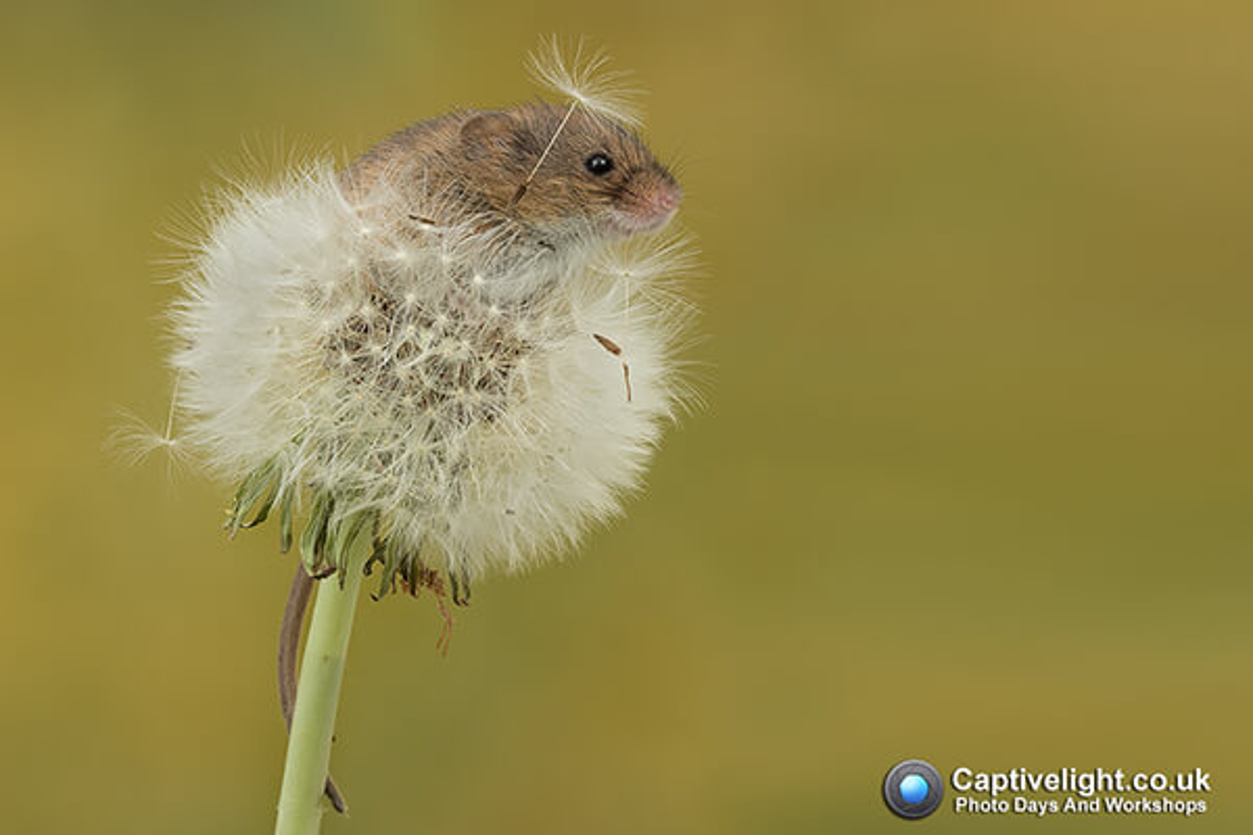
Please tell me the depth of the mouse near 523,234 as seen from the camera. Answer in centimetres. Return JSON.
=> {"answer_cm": 20.9}
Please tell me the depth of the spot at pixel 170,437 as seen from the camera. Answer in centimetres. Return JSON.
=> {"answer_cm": 22.3}
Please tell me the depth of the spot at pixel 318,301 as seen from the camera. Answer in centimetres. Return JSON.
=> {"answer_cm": 20.8}
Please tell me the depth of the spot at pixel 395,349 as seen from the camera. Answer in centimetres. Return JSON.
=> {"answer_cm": 20.4}
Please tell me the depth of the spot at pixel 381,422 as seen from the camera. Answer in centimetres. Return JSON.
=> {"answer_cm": 20.5}
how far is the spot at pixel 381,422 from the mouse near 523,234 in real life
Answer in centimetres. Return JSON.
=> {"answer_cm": 2.3}
